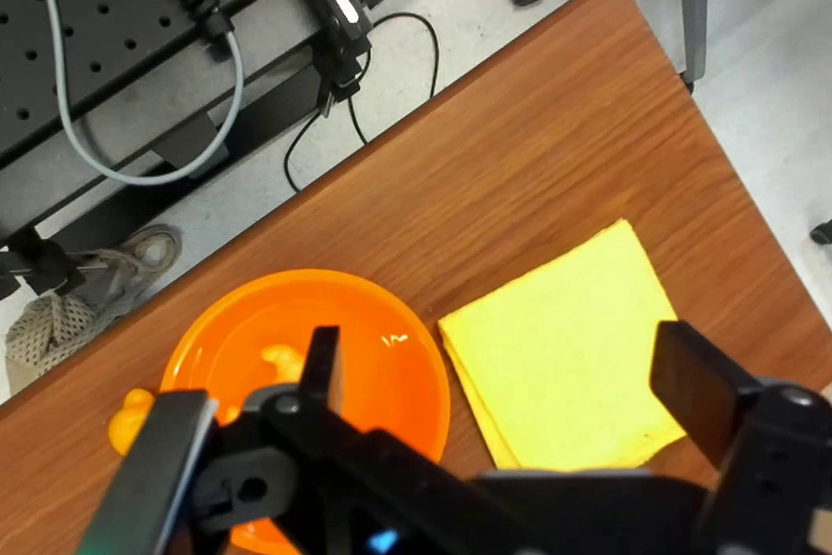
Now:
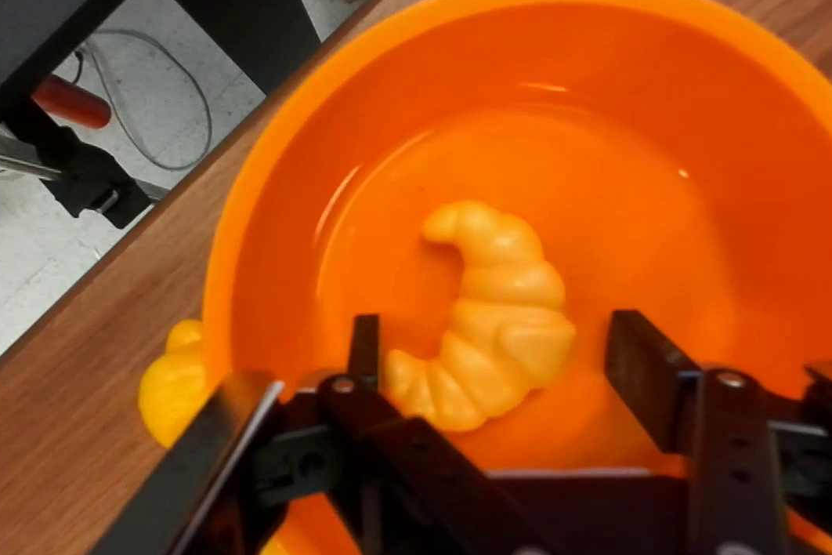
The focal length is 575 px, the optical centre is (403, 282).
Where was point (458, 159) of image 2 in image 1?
[285, 323]
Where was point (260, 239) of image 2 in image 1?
[185, 363]
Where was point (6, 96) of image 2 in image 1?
[18, 234]
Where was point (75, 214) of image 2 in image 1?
[38, 293]
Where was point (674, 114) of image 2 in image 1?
[378, 323]
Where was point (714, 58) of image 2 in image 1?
[386, 313]
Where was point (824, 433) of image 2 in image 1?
on the gripper
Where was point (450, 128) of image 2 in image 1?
[282, 308]
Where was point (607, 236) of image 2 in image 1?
[349, 366]
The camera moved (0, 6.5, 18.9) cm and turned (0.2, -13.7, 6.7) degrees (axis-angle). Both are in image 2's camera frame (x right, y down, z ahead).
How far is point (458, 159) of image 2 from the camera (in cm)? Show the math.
Same point in image 1: (285, 323)
Lens distortion: small
Without the rotation = (285, 323) rotated by (-0.2, 13.7, -6.7) degrees = (429, 330)
Shift in y = 330 - 159 = 171 px
Pixels from centre = 330 - 282 = 48 px
Depth = (focal length * move down - pixels from centre * move ahead) / shift = (575 * 6.5 - 48 * 18.9) / 171 = (3737.5 - 907.2) / 171 = 2830.3 / 171 = 16.6 cm
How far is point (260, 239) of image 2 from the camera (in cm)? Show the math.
Same point in image 1: (185, 363)
Lens distortion: small
Without the rotation = (185, 363) rotated by (-0.2, 13.7, -6.7) degrees = (342, 376)
Shift in y = 376 - 239 = 137 px
Pixels from centre = 376 - 282 = 94 px
Depth = (focal length * move down - pixels from centre * move ahead) / shift = (575 * 6.5 - 94 * 18.9) / 137 = (3737.5 - 1776.6) / 137 = 1960.9 / 137 = 14.3 cm
